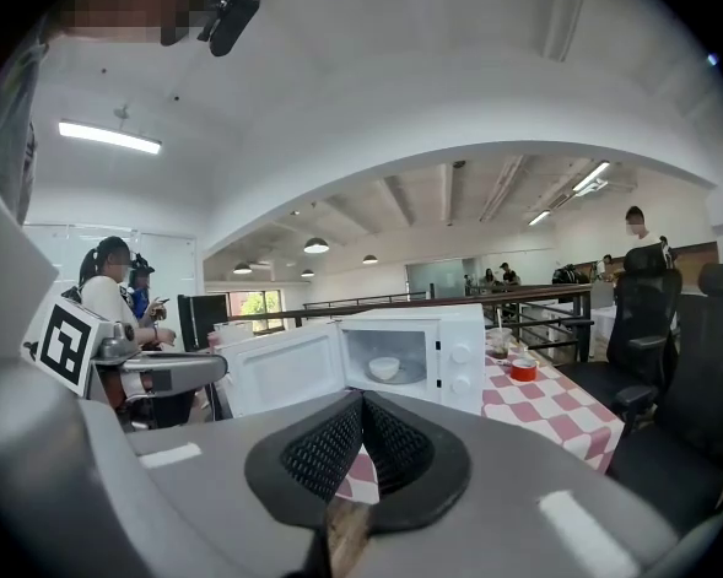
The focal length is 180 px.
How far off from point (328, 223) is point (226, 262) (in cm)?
365.4

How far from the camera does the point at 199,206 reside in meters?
2.51

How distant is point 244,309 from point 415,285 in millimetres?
6141

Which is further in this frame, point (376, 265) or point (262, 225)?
point (376, 265)

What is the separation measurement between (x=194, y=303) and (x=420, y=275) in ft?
19.47

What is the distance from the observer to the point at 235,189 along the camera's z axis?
2.25 meters

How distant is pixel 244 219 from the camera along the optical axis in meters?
2.15

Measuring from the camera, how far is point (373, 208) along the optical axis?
17.054ft

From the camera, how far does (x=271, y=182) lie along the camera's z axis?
191.7cm

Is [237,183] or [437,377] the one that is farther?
[237,183]

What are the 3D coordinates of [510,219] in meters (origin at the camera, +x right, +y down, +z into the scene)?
(4.791, -2.305, 4.859)

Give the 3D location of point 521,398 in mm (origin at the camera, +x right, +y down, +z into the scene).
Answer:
(457, 310, 381)

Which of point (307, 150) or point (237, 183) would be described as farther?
point (237, 183)

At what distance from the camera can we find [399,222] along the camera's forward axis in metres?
6.01

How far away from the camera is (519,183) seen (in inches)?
128.65

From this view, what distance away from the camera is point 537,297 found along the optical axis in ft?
3.43

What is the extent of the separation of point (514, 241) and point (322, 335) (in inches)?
268.38

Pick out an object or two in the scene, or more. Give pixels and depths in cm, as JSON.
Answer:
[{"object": "bowl", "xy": [386, 368], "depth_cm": 53.9}]
